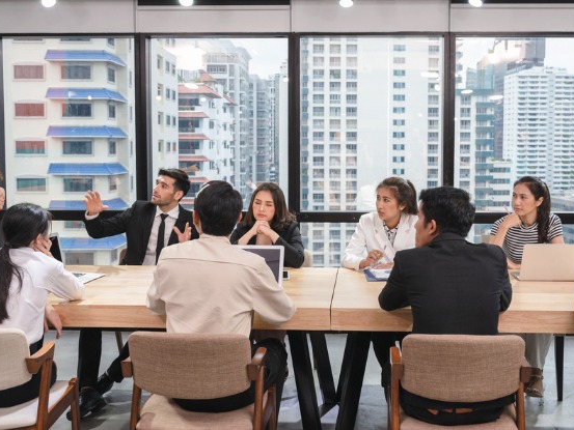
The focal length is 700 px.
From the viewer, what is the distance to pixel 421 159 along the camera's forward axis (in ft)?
17.3

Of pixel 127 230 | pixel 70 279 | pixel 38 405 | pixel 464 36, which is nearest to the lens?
pixel 38 405

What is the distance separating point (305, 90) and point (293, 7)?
2.01ft

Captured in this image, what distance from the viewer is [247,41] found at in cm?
534

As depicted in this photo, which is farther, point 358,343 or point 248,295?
point 358,343

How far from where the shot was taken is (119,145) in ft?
18.0

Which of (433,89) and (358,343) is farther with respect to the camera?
(433,89)

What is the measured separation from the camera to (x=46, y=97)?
5.51m

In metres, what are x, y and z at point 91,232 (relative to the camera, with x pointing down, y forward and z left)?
(0.11, 4.29, 1.17)

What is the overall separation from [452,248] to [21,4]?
417cm

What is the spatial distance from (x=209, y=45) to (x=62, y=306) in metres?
2.93

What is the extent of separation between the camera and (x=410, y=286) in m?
2.55

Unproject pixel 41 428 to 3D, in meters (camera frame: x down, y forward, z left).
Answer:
(0.74, 2.48, 0.85)

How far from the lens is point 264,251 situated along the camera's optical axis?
10.4ft

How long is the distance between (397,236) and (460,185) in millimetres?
1458

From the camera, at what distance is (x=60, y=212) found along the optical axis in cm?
548

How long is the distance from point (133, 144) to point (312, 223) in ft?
4.93

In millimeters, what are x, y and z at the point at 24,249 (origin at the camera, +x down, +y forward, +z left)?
(134, 2805, 1024)

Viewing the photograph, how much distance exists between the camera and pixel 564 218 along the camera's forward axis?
5164 millimetres

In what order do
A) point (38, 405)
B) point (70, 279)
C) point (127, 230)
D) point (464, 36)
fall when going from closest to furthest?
point (38, 405)
point (70, 279)
point (127, 230)
point (464, 36)

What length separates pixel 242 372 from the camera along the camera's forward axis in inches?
92.8

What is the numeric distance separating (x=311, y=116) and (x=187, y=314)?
307 cm

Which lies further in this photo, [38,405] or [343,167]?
[343,167]
